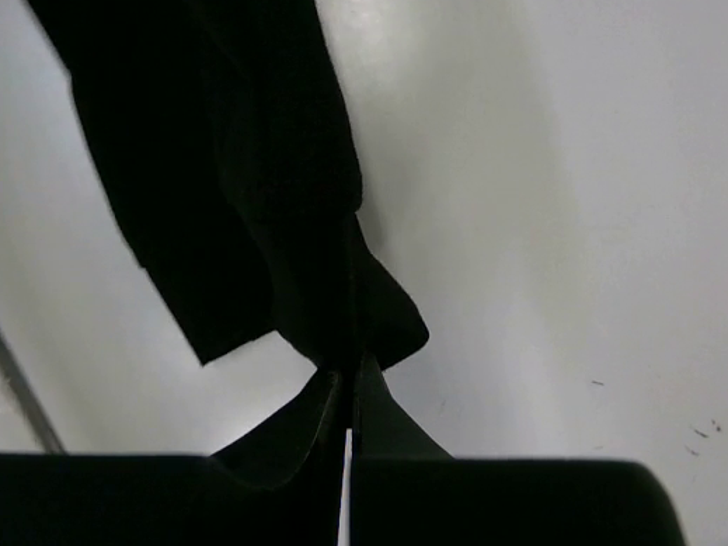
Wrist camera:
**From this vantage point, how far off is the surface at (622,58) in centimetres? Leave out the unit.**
29.2

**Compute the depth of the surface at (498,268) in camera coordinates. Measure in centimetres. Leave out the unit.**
32.3

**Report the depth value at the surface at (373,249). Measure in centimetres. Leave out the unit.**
31.9

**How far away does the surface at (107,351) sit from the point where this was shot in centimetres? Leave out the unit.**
33.8

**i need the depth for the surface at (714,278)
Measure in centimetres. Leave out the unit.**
32.3

